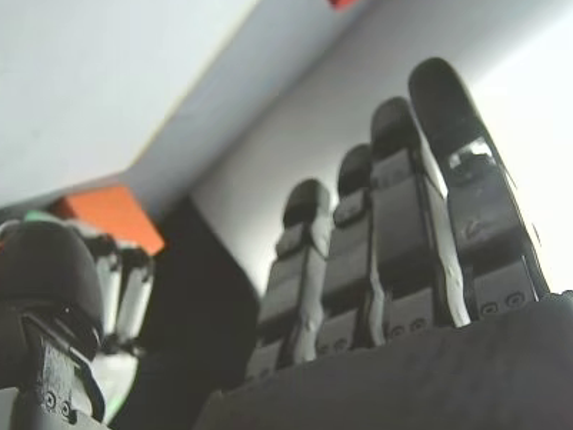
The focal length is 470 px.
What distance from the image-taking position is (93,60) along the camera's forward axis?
0.21 meters

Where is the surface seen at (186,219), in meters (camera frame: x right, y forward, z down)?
(-0.117, 0.562, 0.006)

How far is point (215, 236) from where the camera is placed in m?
0.54

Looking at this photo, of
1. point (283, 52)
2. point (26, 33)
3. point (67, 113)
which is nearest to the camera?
point (26, 33)

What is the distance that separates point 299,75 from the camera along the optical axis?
0.40 m

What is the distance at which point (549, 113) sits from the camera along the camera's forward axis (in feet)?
1.07

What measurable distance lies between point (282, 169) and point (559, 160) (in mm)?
234

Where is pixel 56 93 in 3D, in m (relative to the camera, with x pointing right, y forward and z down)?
(-0.098, 0.215, -0.051)

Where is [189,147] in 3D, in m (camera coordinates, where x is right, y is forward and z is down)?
(-0.078, 0.396, -0.053)

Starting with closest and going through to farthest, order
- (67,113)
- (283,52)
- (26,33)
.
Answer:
1. (26,33)
2. (67,113)
3. (283,52)

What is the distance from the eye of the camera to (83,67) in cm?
20.9

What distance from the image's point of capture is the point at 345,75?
15.35 inches

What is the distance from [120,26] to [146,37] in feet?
0.06

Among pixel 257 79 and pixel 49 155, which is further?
pixel 257 79

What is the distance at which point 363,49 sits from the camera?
1.230 ft

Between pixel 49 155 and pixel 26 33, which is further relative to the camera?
pixel 49 155

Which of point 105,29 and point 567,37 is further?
point 567,37

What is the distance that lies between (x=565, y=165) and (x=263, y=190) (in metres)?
0.27

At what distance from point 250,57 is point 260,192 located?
0.615 ft

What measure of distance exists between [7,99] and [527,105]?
1.011 ft

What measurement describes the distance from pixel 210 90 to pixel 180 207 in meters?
0.27

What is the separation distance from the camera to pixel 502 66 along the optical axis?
0.33 m

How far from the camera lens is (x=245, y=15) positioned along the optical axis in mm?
256
